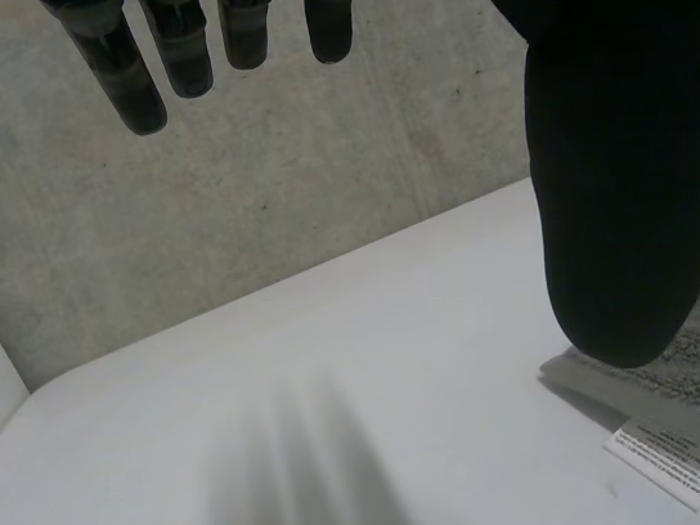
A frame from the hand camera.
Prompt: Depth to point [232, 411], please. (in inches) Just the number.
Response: 15.9

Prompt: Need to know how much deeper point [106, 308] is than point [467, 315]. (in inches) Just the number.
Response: 8.4

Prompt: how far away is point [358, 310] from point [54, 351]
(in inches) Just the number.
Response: 16.1

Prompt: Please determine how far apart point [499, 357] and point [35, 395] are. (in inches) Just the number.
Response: 21.4

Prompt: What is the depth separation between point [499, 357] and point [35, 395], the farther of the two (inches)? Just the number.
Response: 9.5

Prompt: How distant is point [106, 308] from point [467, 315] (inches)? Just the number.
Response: 18.2

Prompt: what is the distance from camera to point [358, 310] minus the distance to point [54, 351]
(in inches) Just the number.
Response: -5.1

